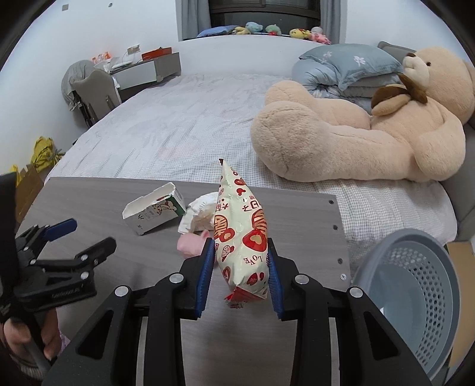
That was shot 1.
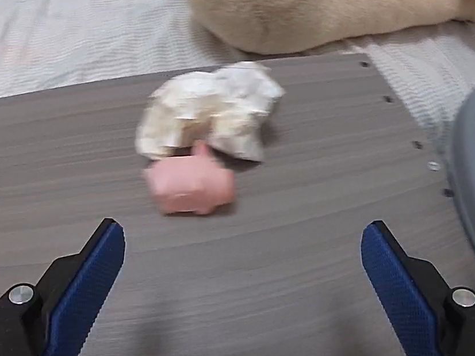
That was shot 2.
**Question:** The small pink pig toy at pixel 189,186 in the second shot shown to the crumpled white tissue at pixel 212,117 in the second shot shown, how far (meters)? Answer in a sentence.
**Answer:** I get 0.047 m.

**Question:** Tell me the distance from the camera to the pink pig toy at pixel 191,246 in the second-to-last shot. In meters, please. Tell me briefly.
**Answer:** 0.185 m, roughly.

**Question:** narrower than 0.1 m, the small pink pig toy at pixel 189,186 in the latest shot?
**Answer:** Yes

